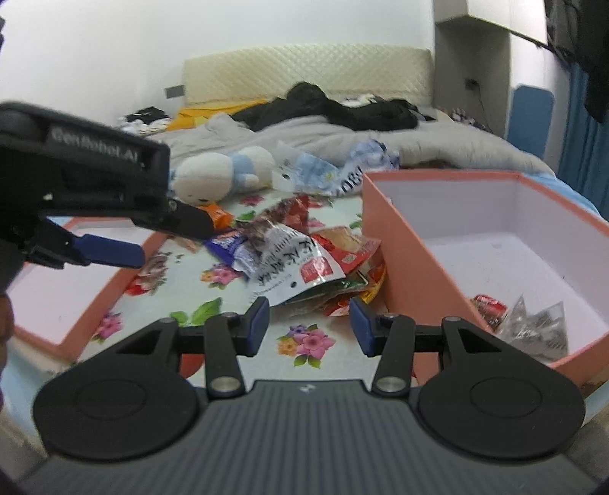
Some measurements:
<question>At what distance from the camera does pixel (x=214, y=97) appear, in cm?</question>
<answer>178.1 centimetres</answer>
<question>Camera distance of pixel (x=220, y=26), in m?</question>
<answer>1.596 metres</answer>
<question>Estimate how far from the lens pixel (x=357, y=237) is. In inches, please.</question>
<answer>16.9 inches</answer>
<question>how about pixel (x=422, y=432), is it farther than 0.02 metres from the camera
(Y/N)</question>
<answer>Y</answer>
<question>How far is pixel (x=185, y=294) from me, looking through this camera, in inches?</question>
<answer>13.7 inches</answer>
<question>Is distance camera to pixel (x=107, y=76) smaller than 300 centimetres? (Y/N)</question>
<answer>Y</answer>
